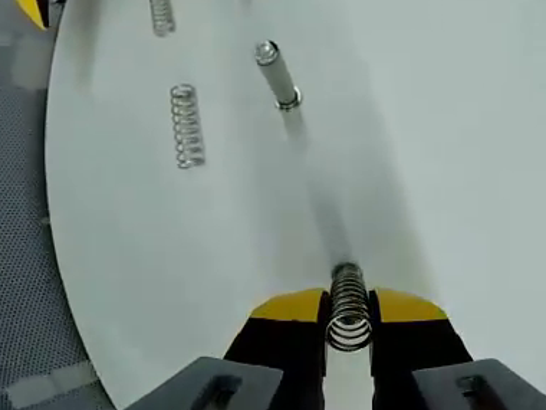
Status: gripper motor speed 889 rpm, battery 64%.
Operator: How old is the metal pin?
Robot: The photo can't show how old the metal pin is.
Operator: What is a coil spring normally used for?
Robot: It stores energy when squeezed or stretched and pushes or pulls back.
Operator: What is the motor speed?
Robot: 889 rpm
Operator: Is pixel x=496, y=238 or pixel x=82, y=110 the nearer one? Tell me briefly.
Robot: Going with pixel x=496, y=238.
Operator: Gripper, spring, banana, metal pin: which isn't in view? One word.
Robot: Banana
